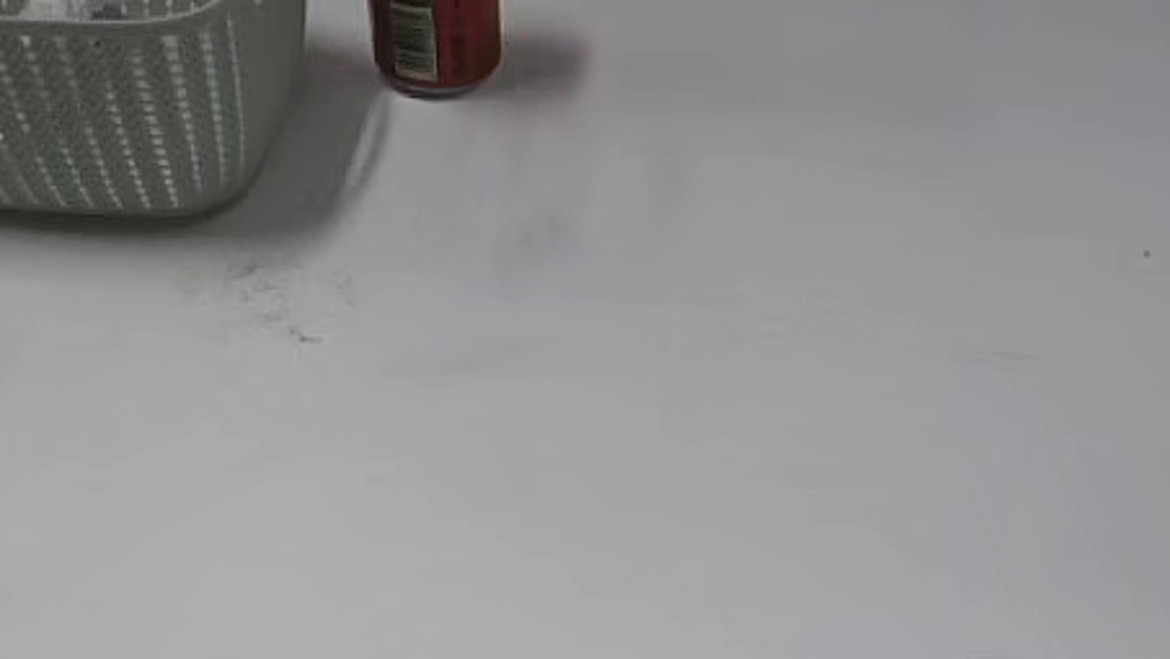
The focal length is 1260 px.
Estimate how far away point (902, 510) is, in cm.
40.8
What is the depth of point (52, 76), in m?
0.421
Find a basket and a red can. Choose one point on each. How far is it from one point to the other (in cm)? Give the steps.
Basket: pixel (52, 94), depth: about 42.7 cm
Red can: pixel (430, 3), depth: about 51.2 cm
Difference in the image plane: about 13.0 cm
Depth difference = 51.2 - 42.7 = 8.5 cm
Distance = sqrt(difference in the image plane^2 + depth difference^2) = sqrt(13.0^2 + 8.5^2) = 15.5 cm
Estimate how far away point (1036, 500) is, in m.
0.412
